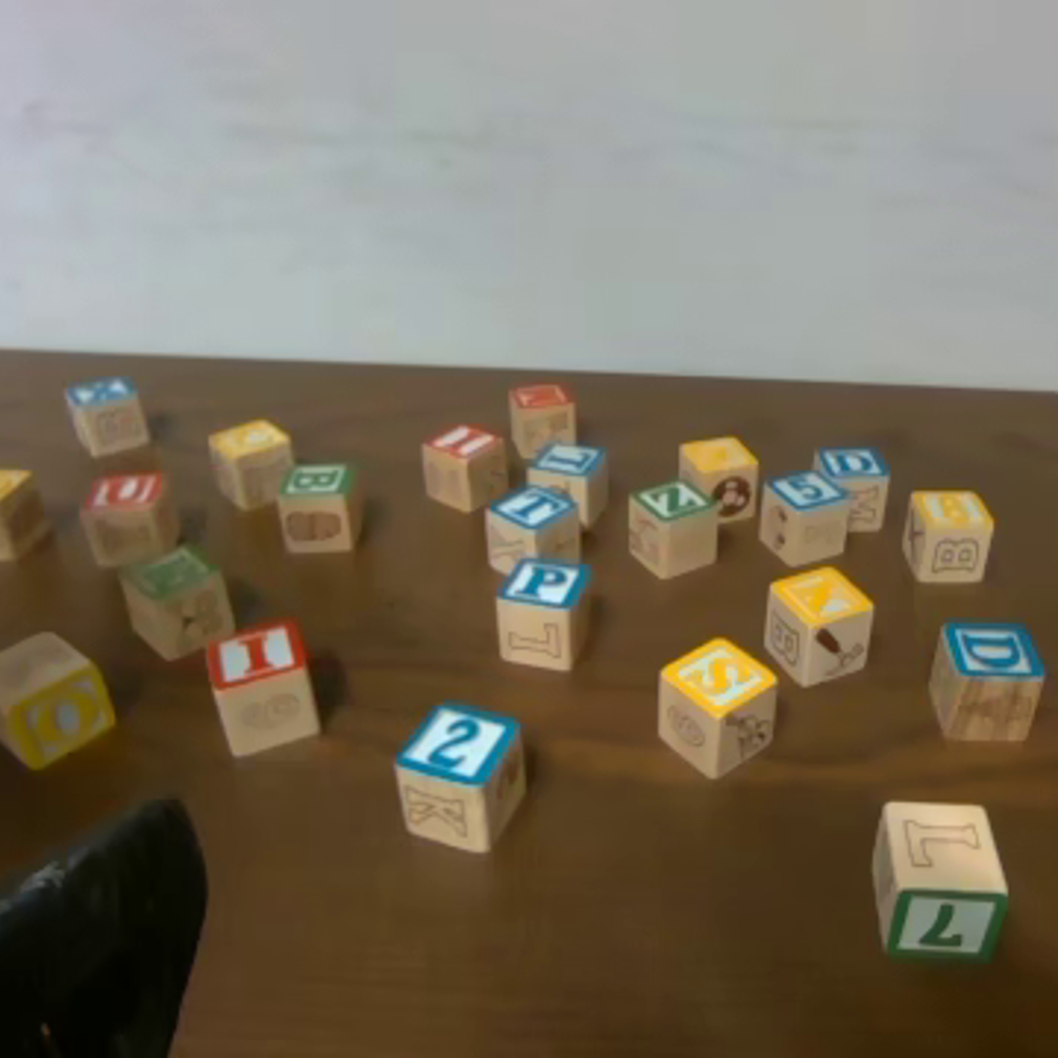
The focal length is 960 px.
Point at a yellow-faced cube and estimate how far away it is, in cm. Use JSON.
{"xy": [718, 700], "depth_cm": 30.7}
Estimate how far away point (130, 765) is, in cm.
32.1
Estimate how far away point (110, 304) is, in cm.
60.6
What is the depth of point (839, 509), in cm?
42.0
